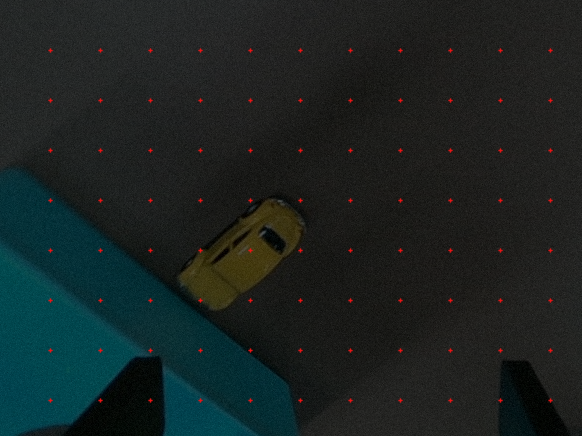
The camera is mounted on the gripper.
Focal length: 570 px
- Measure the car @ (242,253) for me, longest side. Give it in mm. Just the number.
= 106
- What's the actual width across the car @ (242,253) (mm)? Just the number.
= 47
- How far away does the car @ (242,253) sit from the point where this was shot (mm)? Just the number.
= 433
